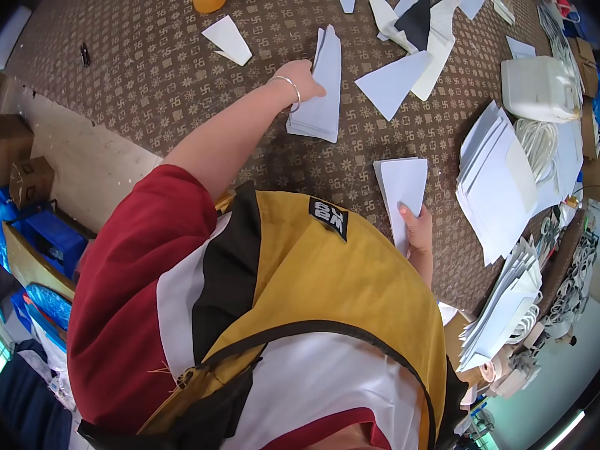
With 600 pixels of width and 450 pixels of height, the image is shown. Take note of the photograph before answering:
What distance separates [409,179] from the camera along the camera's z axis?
423 mm

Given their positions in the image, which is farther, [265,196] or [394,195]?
[394,195]

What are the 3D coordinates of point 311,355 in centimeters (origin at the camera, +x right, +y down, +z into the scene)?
(0.8, 9.0, 14.1)

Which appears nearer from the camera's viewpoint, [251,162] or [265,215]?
[265,215]

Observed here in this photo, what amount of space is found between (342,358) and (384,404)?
6.5 cm

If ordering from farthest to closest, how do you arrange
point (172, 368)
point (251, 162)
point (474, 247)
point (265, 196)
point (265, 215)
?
point (474, 247), point (251, 162), point (265, 196), point (265, 215), point (172, 368)

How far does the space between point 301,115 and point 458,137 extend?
0.409m

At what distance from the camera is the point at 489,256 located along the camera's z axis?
0.589 m

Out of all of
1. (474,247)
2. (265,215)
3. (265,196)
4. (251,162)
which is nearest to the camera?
(265,215)

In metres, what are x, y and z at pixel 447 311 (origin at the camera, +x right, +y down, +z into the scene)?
(1.173, 0.695, 1.469)

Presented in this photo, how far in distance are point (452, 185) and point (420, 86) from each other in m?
0.260

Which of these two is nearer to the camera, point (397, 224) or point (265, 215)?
point (265, 215)

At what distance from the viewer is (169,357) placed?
0.093m

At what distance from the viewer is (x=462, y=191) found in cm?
45.2

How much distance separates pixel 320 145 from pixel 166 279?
0.388 meters

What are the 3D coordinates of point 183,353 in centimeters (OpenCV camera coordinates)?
(-6.2, 7.0, 9.9)

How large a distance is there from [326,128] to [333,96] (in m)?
0.069

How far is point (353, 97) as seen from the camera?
16.10 inches

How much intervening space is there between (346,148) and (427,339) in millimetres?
374

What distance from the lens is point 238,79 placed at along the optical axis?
1.213ft

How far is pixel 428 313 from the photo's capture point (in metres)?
0.209

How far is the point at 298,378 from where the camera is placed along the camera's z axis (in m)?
0.127

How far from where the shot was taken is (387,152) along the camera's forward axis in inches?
17.93
